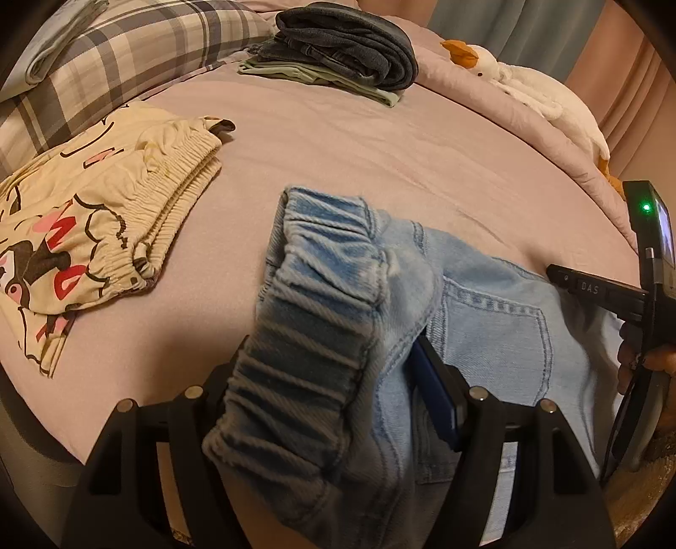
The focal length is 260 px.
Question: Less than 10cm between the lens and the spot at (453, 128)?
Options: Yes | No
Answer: No

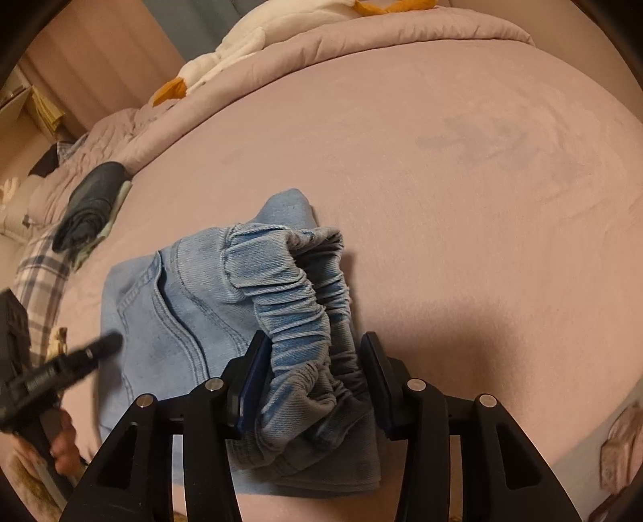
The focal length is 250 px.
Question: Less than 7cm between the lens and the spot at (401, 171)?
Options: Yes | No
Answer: No

